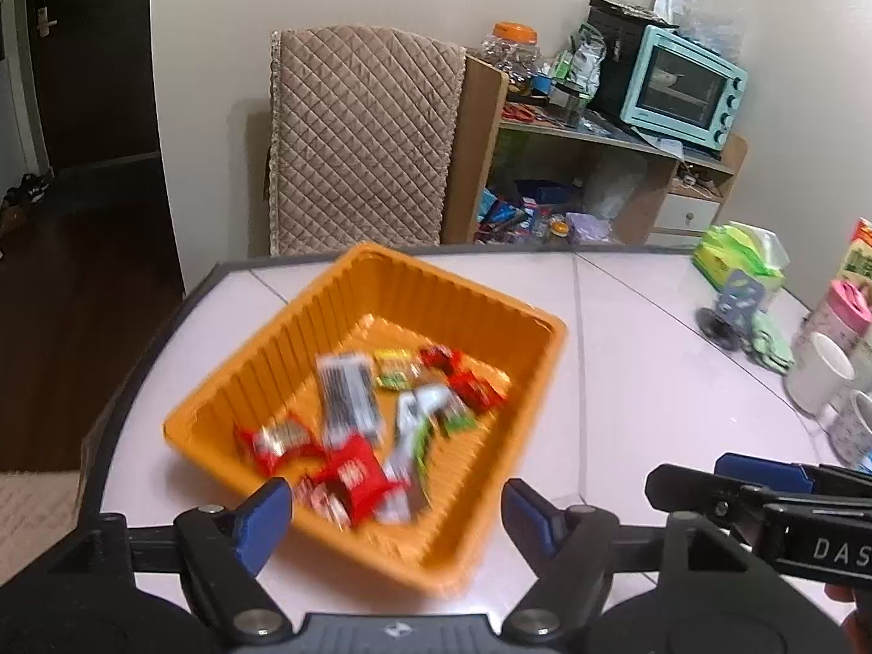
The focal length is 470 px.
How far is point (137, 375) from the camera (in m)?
0.393
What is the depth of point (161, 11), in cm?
78.8
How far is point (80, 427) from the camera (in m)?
1.144
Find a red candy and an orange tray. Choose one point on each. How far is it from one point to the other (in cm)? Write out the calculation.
Red candy: pixel (477, 392), depth ≈ 40.1 cm
Orange tray: pixel (379, 297), depth ≈ 46.3 cm
Difference across the image ≈ 12.5 cm
Depth difference = 46.3 - 40.1 = 6.2 cm
Straight-line distance = √(difference across the image² + depth difference²) = √(12.5² + 6.2²) = 14.0 cm
